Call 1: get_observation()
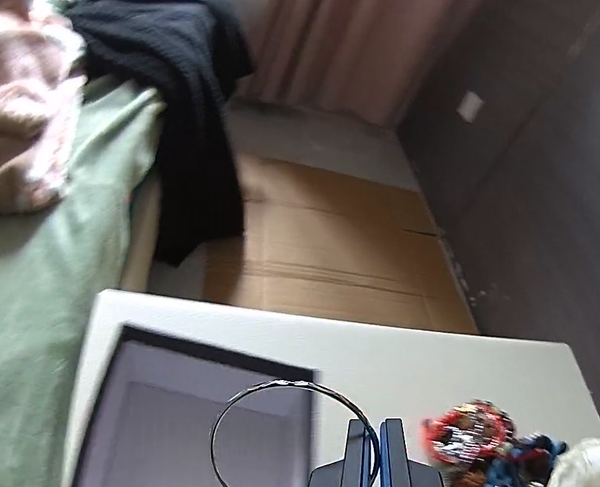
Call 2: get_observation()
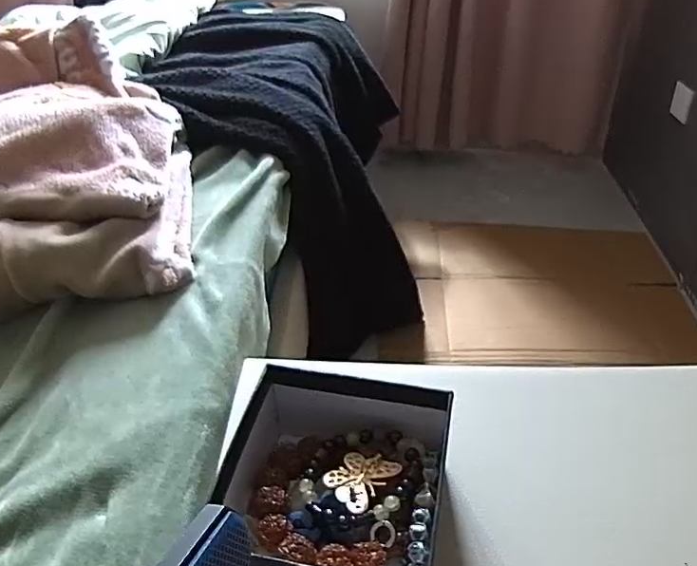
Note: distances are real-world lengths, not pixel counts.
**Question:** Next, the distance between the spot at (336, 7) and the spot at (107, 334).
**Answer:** 136.5 centimetres

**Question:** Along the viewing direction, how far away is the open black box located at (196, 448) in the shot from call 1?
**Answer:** 20.2 centimetres

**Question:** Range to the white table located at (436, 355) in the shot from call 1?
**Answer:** 30.2 centimetres

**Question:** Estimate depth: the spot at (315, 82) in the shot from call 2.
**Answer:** 94.6 centimetres

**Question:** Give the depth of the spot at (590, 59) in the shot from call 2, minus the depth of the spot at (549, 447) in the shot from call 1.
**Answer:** 121.0 centimetres

